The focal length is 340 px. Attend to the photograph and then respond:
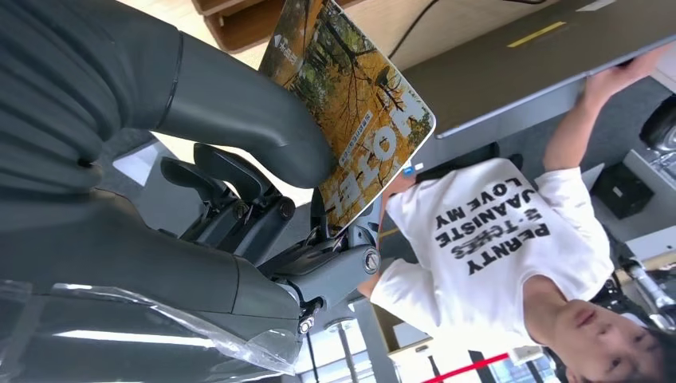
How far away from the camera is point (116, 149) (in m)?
1.389

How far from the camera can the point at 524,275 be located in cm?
67.3

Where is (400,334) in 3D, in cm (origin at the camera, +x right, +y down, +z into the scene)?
(43.7, 95.6, 235.9)

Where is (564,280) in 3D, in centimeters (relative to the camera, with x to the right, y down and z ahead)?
(44.9, 16.7, 67.2)

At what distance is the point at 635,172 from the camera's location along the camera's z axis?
2.426 meters

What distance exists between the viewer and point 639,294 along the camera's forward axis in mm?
1697

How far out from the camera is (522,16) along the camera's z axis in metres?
0.467

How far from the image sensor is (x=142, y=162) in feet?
4.641

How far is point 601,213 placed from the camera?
8.422ft

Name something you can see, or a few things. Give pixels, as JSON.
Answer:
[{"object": "person", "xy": [493, 240]}, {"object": "room key card", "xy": [355, 112]}]

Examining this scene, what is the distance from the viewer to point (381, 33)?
1.475ft
